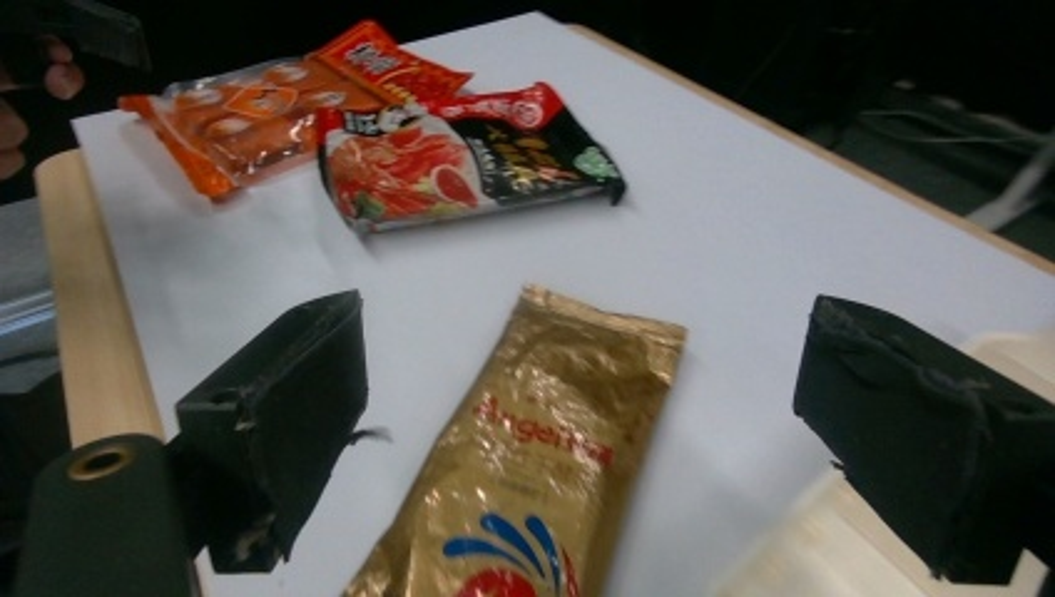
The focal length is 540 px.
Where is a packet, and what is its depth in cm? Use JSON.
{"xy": [536, 458], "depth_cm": 23.4}
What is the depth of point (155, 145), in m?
0.444
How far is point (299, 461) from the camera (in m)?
0.069
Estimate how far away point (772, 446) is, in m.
0.266
